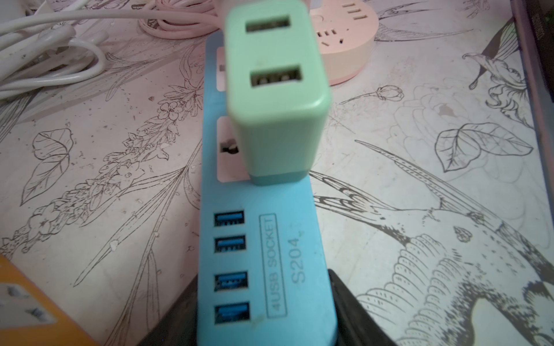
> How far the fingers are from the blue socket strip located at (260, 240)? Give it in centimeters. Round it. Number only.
4
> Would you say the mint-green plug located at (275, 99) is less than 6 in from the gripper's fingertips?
yes
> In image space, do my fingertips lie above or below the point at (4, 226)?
below
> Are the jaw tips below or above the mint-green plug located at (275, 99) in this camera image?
below
